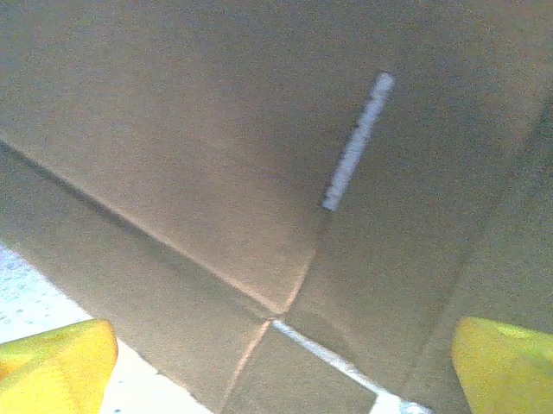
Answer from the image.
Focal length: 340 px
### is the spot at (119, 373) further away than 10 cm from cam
yep

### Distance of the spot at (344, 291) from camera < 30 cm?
yep

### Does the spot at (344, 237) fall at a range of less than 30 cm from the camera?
yep

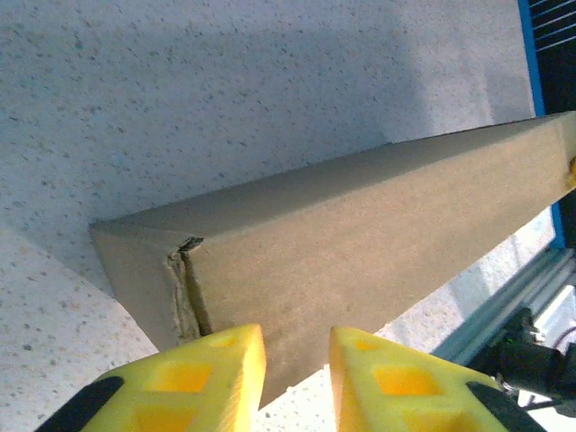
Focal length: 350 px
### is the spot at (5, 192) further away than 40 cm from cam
nope

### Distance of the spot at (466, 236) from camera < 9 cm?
nope

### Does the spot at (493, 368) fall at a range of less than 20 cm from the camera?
nope

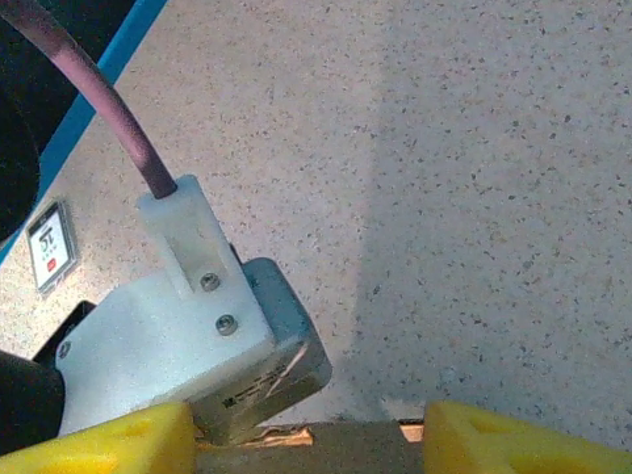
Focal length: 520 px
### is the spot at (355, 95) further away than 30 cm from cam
yep

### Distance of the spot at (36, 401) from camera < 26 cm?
yep

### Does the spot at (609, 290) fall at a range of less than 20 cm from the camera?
nope

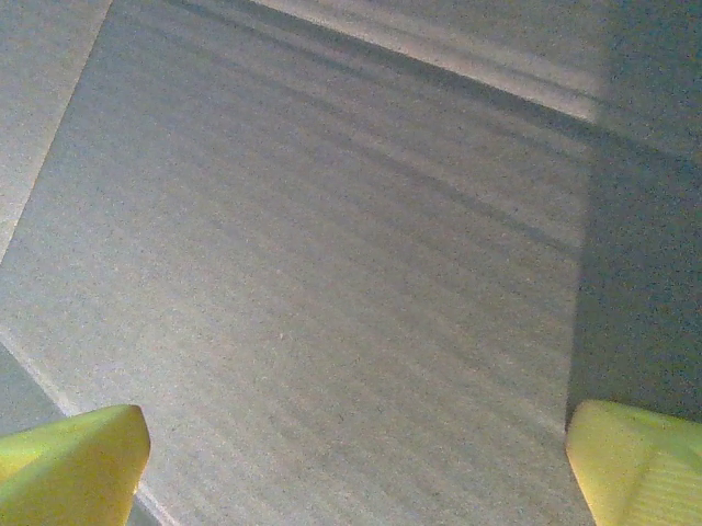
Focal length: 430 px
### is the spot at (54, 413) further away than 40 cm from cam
nope

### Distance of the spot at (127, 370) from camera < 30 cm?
yep

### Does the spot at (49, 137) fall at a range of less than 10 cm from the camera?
nope

